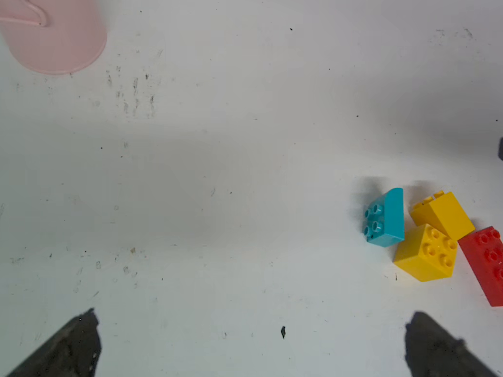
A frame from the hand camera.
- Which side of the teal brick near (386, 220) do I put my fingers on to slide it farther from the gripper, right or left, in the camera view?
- Left
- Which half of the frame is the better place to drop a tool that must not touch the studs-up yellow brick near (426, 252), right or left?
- Left
